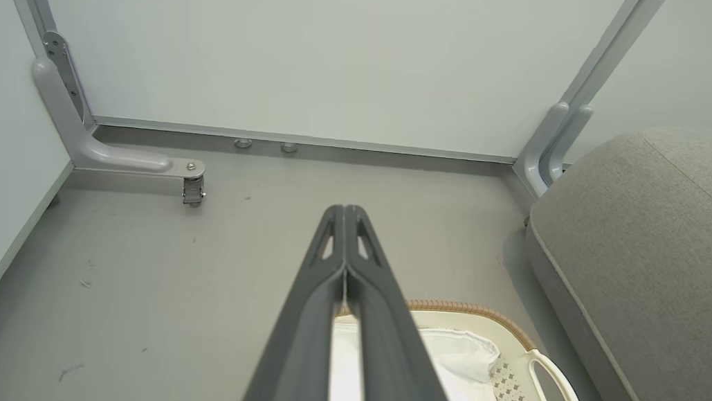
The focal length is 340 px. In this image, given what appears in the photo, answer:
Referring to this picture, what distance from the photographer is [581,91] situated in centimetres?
72.4

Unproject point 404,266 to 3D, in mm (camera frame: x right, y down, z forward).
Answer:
(91, 122, 631)

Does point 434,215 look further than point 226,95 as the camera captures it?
Yes

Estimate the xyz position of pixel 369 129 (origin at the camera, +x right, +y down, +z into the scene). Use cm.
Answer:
(2.9, -15.2, 71.5)

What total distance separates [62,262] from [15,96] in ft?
0.827

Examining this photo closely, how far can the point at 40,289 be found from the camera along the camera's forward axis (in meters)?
0.452

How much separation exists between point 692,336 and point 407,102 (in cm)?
53.5

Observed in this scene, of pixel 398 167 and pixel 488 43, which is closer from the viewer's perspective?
pixel 488 43

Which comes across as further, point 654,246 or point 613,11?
point 613,11

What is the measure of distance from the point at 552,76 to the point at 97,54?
33.12 inches

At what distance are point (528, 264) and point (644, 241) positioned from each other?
28.4 cm

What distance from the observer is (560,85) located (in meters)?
0.702

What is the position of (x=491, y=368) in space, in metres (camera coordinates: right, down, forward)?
(0.175, 0.215, 0.442)

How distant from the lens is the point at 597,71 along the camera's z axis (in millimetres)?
694

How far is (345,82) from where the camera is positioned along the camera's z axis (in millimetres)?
632

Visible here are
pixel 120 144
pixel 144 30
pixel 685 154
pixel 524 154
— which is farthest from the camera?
pixel 524 154

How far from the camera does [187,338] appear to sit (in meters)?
0.460

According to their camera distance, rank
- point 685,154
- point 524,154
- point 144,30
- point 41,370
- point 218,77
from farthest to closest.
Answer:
1. point 524,154
2. point 218,77
3. point 144,30
4. point 685,154
5. point 41,370

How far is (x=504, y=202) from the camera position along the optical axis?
2.714 ft

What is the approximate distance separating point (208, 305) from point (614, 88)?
0.900m

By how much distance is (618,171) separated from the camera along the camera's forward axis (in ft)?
1.574

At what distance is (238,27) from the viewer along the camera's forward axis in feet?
1.747

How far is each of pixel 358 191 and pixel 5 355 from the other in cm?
61.9
